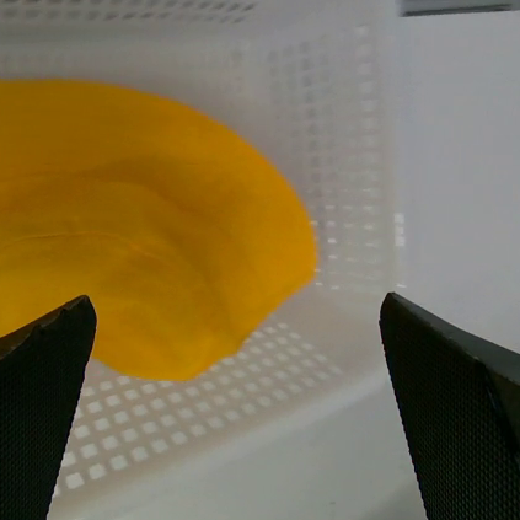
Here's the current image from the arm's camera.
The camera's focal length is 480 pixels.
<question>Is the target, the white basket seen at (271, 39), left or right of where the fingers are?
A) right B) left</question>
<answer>A</answer>
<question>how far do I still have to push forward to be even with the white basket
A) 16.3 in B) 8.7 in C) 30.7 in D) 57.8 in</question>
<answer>B</answer>
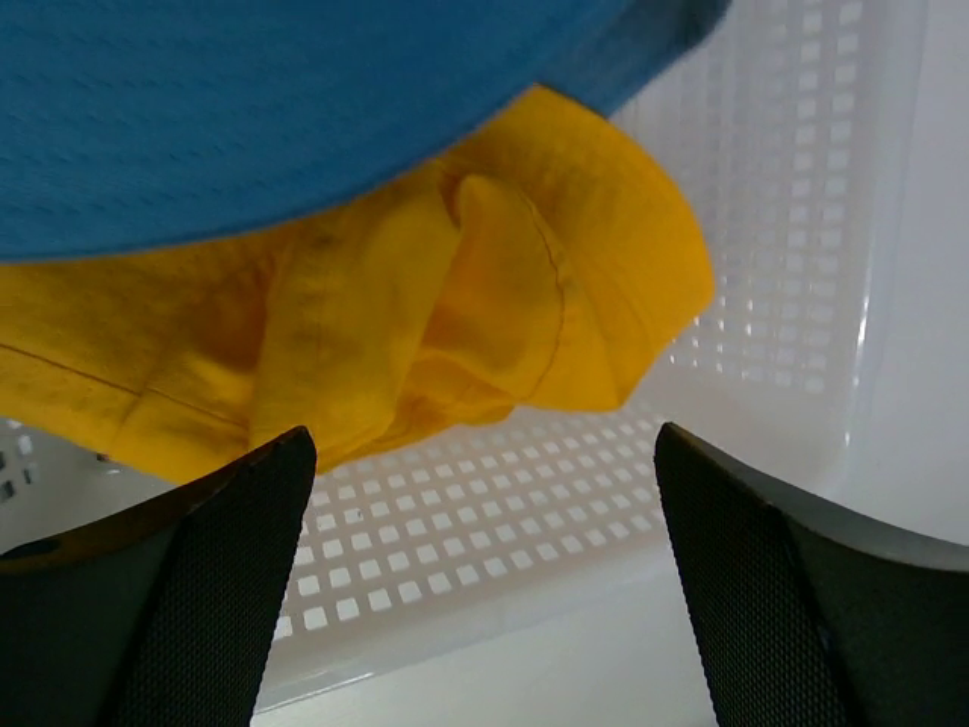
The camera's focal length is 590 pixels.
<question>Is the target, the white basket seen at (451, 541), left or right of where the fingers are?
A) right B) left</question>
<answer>B</answer>
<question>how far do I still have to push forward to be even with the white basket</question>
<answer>0.4 in.</answer>
